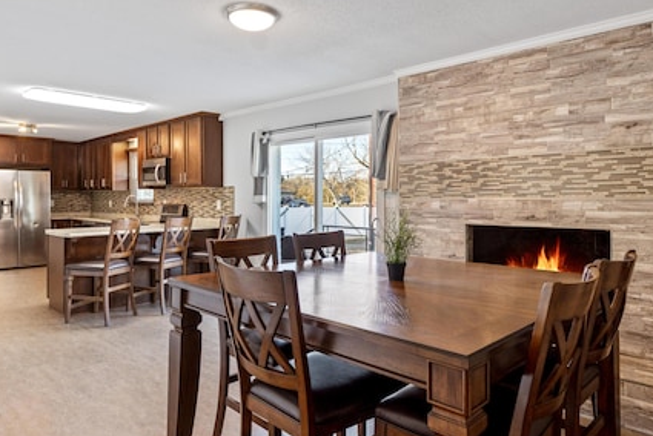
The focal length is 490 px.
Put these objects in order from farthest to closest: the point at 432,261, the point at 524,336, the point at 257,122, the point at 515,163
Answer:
the point at 257,122
the point at 515,163
the point at 432,261
the point at 524,336

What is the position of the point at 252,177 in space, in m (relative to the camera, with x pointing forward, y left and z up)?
(5.82, 0.88, 0.49)

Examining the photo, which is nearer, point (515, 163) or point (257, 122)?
point (515, 163)

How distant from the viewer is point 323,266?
2497mm

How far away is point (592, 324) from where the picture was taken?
154 centimetres

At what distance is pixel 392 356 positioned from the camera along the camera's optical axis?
4.28 ft

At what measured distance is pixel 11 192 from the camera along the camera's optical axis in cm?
789

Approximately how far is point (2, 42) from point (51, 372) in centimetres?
228

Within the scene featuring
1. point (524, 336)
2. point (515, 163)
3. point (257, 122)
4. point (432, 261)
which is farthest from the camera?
point (257, 122)

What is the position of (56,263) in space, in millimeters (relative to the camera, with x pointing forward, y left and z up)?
(4943, 2748, -460)

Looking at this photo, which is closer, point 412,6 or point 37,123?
point 412,6

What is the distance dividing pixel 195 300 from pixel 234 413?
110cm

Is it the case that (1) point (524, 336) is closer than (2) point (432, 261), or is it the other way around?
(1) point (524, 336)

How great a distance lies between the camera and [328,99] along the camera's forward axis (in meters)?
4.93

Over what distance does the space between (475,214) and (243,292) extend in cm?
248

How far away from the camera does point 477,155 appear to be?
3544mm

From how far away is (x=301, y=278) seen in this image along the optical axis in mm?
2154

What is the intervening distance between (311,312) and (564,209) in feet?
7.46

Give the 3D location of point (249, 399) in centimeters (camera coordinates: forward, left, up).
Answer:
(170, 27, -64)

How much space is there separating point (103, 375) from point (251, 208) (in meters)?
2.95

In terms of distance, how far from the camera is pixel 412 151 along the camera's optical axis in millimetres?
3955

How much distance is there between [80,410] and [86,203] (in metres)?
7.67

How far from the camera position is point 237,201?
611cm
